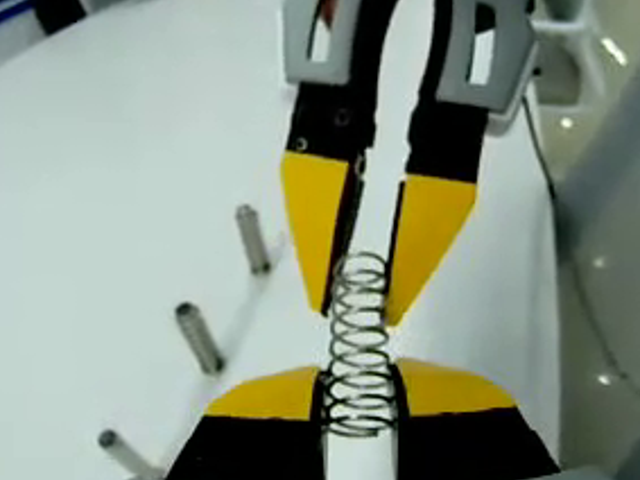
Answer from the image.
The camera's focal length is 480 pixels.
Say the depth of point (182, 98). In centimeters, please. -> 62.2 centimeters or so.
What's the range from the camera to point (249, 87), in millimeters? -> Roughly 621 millimeters from the viewpoint.
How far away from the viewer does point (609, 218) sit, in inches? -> It's roughly 12.4 inches from the lens.
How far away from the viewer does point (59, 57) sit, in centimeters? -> 90.7 centimeters, roughly.
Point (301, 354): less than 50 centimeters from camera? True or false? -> True
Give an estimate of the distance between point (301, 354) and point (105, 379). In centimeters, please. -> Looks like 13.6 centimeters.
